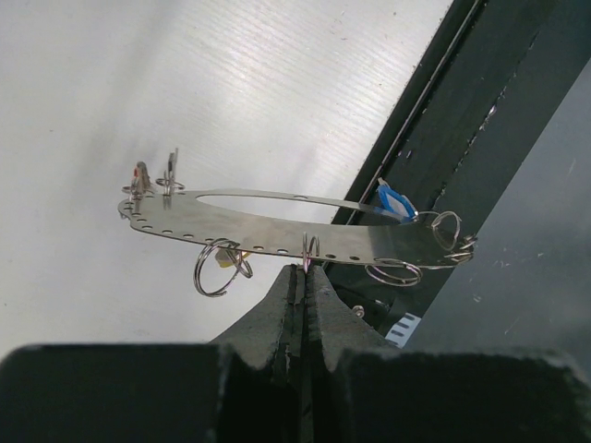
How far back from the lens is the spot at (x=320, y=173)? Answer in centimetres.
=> Roughly 36.3 centimetres.
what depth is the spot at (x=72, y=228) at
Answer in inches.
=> The spot at (x=72, y=228) sits about 13.1 inches away.
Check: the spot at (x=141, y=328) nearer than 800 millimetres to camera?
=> Yes.
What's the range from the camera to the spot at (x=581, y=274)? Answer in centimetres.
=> 47.2 centimetres from the camera.
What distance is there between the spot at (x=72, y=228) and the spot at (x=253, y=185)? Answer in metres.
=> Somewhere around 0.152 metres.
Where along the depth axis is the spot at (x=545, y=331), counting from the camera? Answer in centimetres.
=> Its depth is about 48.7 centimetres.
